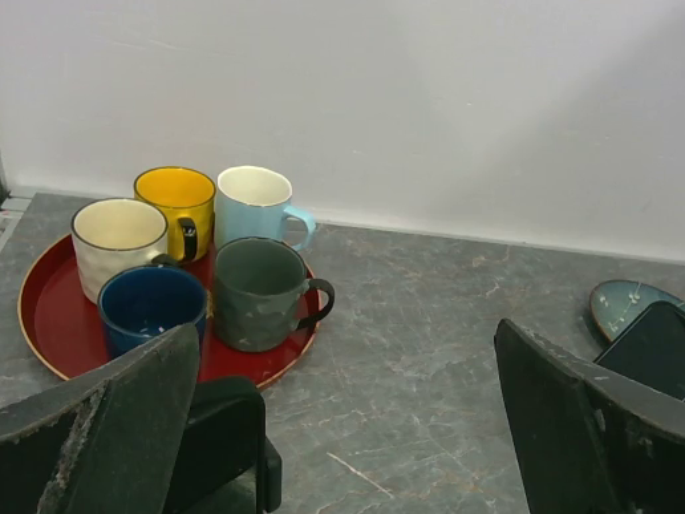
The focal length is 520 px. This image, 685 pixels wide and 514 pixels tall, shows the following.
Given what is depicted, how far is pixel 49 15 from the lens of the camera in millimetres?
586

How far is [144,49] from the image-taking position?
620 mm

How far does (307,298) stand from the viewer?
602 millimetres

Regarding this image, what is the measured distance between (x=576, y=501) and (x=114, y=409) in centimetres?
8.9

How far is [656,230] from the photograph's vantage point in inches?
35.28

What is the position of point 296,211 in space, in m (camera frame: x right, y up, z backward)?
(-0.050, 0.049, -0.572)

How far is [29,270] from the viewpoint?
0.527 m

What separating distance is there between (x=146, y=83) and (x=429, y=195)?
418 millimetres

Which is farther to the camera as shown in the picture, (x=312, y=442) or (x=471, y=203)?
(x=471, y=203)

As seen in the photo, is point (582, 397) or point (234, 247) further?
point (234, 247)

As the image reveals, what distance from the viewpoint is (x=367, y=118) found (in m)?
0.707

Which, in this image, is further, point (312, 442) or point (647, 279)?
point (647, 279)

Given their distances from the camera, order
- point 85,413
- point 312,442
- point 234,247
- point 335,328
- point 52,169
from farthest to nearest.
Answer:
point 52,169 > point 335,328 > point 234,247 > point 312,442 > point 85,413

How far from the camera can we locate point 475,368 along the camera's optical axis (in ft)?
1.935

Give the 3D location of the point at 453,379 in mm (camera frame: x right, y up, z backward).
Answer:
(123, -135, -571)

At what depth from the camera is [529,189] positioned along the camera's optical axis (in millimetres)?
810

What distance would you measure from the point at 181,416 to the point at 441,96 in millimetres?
645

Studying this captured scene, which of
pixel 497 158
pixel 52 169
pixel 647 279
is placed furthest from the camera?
pixel 647 279

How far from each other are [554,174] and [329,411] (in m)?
0.528

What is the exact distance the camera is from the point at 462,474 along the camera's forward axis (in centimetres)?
47.7

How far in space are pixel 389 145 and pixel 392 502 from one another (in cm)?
47.2

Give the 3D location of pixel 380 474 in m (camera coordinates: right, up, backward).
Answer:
(0.034, -0.195, -0.459)

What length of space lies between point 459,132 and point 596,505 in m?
0.695
